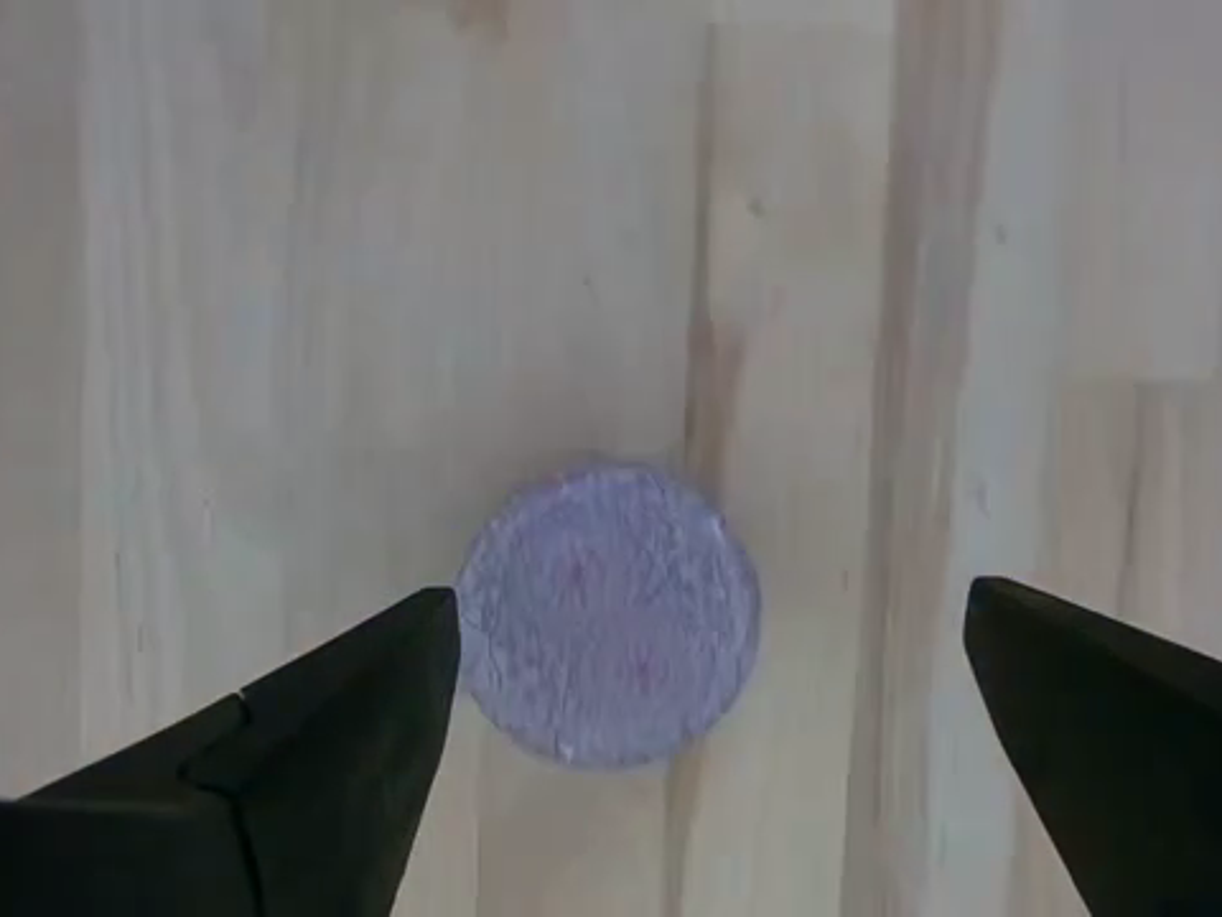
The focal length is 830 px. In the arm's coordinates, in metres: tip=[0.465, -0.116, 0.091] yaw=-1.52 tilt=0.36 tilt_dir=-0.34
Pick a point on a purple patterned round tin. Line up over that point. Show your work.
Purple patterned round tin: at (609, 587)
Spot straight below the gripper: (646, 561)
Offset right in the picture ≈ -0.007 m
Offset up in the picture ≈ -0.006 m
Picture right, in the arm's axes = (cos(yaw), sin(yaw)) = (cos(-1.52), sin(-1.52)) = (0.051, -0.999)
Picture up, in the arm's axes = (-sin(yaw), cos(yaw)) = (0.999, 0.051)
Move = offset right × picture right + offset up × picture up = -0.007 × (0.051, -0.999) + (-0.006) × (0.999, 0.051) = (-0.006, 0.007) m
Target = tip + move = (0.465, -0.116) + (-0.006, 0.007) = (0.459, -0.109) m
Length of the move = √((-0.006)² + 0.007²) = 0.009 m
Lined up already (within 0.02 m)? 0.009 < 0.02, so yes
